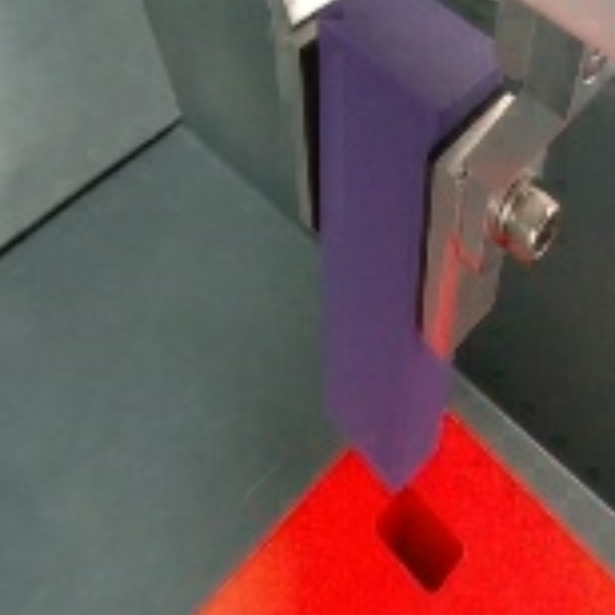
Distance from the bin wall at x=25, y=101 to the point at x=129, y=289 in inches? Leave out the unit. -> 4.9
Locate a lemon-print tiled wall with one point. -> lemon-print tiled wall not found
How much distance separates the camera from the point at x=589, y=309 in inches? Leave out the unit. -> 11.9
